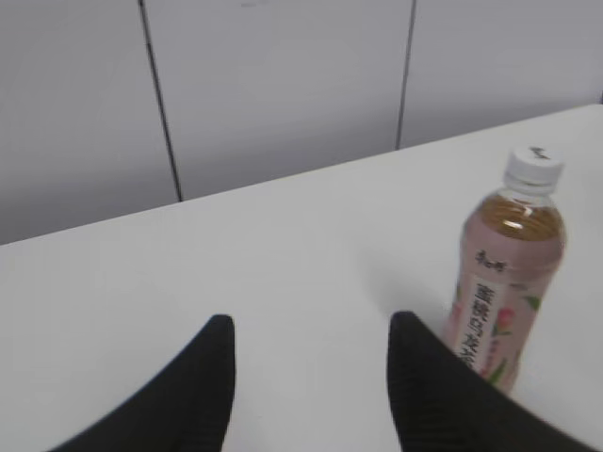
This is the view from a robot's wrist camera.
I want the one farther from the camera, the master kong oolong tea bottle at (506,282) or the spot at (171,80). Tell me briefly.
The spot at (171,80), it's more distant.
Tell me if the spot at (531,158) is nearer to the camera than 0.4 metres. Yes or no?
Yes.
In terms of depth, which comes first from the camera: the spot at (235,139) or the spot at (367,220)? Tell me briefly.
Pretty sure it's the spot at (367,220).
